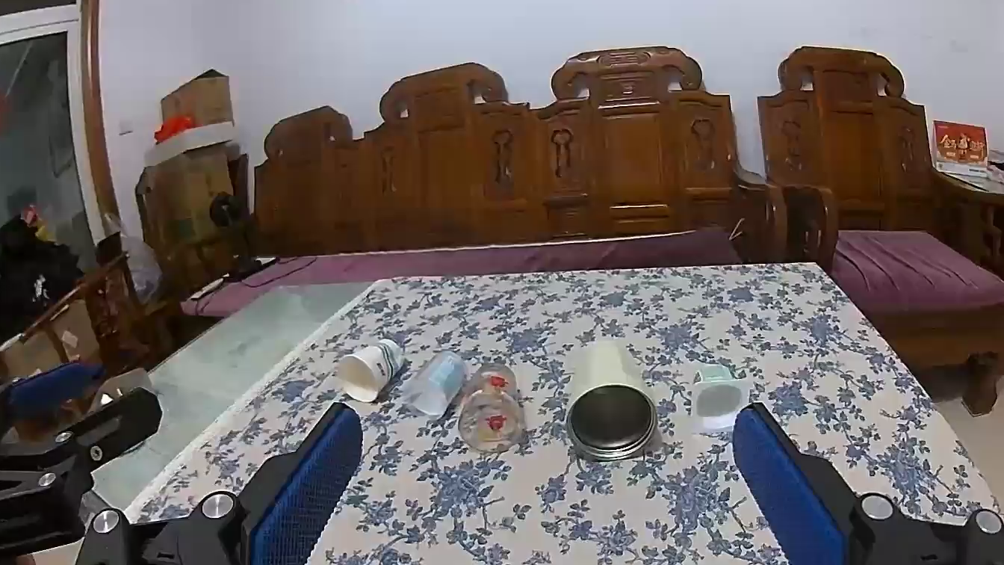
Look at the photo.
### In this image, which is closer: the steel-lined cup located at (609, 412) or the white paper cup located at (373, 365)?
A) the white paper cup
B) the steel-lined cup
B) the steel-lined cup

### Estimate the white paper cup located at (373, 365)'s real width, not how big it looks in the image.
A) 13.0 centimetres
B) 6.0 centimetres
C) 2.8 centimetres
B) 6.0 centimetres

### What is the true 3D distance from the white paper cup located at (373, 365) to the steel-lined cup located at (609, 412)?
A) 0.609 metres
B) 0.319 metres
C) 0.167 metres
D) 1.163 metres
B) 0.319 metres

